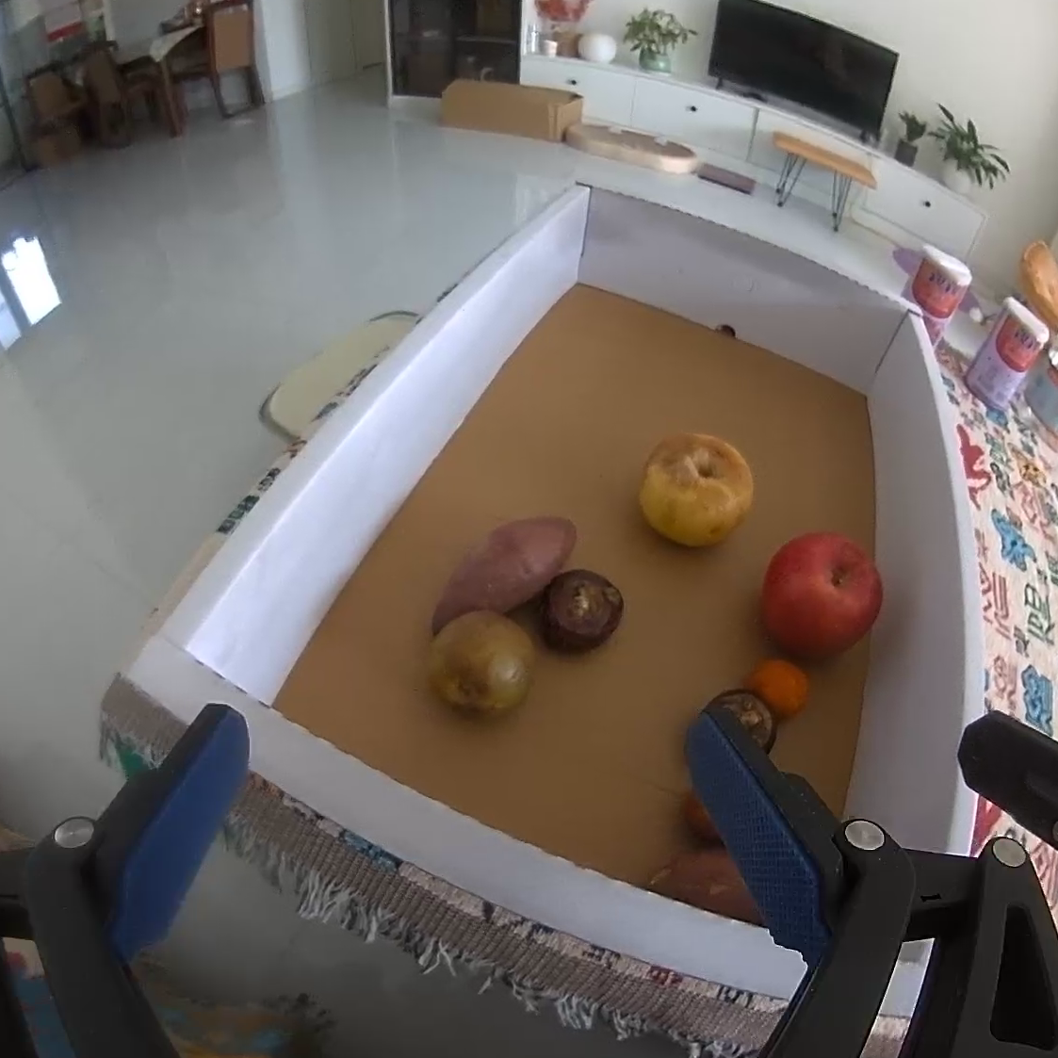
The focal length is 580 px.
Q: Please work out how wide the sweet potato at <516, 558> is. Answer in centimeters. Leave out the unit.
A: 3
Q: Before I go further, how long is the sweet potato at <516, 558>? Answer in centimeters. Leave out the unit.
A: 7
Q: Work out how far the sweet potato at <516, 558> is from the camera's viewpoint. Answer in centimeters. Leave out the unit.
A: 26
